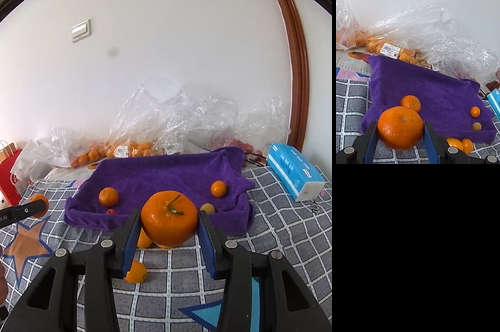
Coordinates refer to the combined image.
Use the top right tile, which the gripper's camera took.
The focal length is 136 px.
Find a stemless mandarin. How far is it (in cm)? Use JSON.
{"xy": [400, 127], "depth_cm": 9.8}
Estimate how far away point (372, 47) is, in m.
0.402
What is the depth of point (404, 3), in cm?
39.9
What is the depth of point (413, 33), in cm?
41.1
